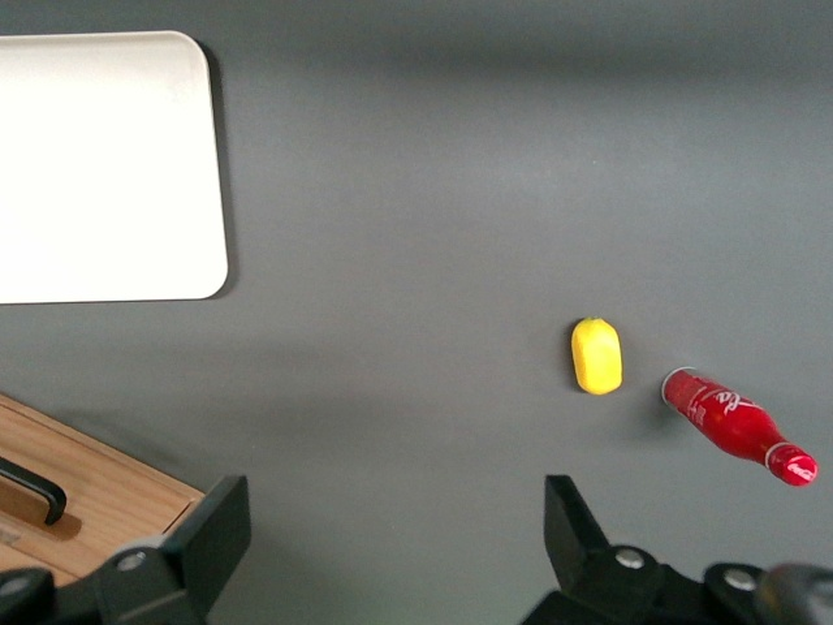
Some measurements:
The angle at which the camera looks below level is 79°.
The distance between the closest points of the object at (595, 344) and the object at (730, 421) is 6.5 centimetres.
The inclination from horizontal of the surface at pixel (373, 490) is 0°.
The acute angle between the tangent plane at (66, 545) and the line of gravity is 19°.
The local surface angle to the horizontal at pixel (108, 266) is 0°.
